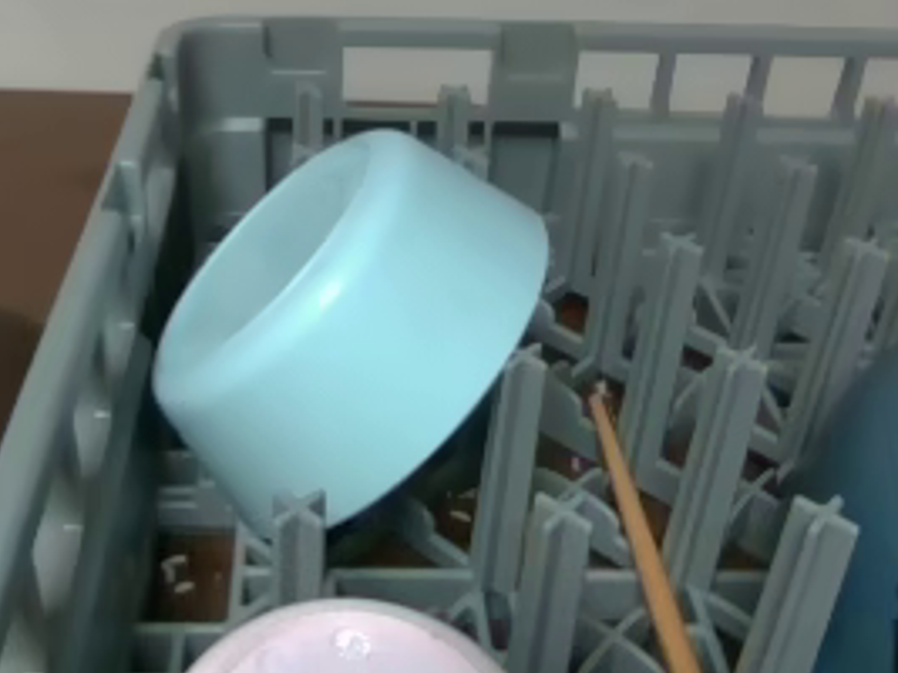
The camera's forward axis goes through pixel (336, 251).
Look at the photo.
I need the 3D location of the light blue cup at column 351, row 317 in the camera's coordinate frame (x right, y down, z forward). What is it in millimeters? -> (3, 15, 250)
